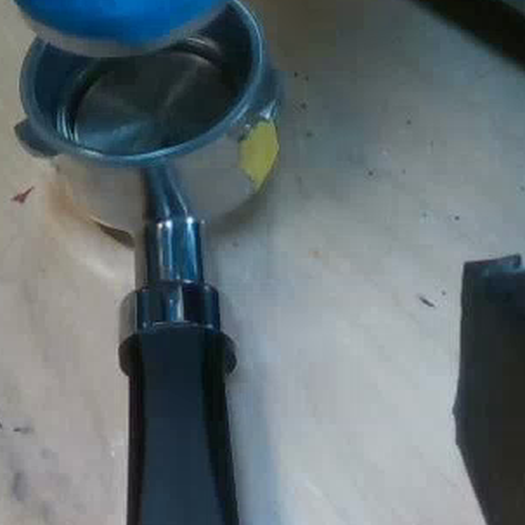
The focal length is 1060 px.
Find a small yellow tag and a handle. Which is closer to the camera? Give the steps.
Small yellow tag: at (259, 146), depth ≈ 24.5 cm
Handle: at (177, 364), depth ≈ 22.2 cm
Compare the depths: 22.2 < 24.5
Closer: handle
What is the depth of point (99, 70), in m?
0.271
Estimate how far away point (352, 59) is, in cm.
29.3
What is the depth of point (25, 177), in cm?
28.1
